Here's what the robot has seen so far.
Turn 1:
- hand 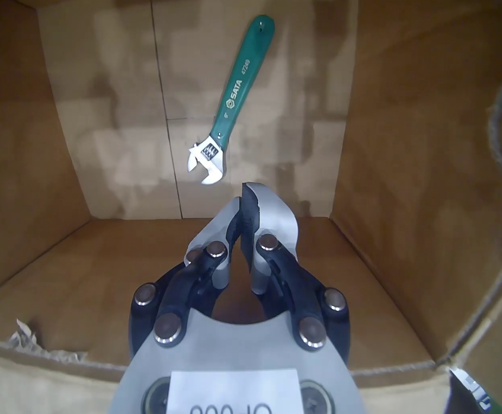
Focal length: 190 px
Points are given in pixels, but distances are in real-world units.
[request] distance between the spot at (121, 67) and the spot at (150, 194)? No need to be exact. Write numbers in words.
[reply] three hundred eleven millimetres
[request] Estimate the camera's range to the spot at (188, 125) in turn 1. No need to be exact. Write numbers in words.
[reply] four hundred forty-nine millimetres
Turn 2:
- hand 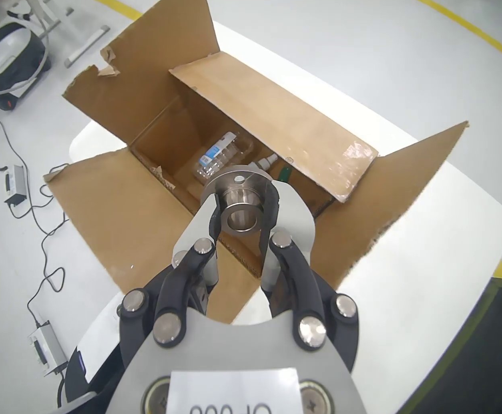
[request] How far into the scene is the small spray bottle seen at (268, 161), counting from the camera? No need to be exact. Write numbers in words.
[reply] four hundred thirteen millimetres
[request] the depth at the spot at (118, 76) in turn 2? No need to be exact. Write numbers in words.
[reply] two hundred twenty-four millimetres
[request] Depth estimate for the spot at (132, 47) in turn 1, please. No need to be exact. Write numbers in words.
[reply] three hundred eighty-three millimetres
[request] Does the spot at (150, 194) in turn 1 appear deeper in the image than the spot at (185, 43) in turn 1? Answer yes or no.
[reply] yes
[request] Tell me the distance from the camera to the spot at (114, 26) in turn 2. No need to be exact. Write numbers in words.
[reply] one thousand three hundred ninety-three millimetres
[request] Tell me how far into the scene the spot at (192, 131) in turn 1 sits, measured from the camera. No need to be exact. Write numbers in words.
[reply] four hundred fifty-five millimetres
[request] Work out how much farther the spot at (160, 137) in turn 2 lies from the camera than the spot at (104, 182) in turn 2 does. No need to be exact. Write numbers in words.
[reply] ninety-two millimetres
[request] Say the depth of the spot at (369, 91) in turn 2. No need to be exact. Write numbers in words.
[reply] one thousand one hundred twenty-four millimetres
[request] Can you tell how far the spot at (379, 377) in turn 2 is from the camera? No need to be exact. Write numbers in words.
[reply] three hundred fifty-one millimetres
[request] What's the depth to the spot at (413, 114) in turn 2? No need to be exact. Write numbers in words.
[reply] one thousand eighty millimetres
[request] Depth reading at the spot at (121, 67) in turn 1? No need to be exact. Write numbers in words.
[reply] three hundred ninety-eight millimetres
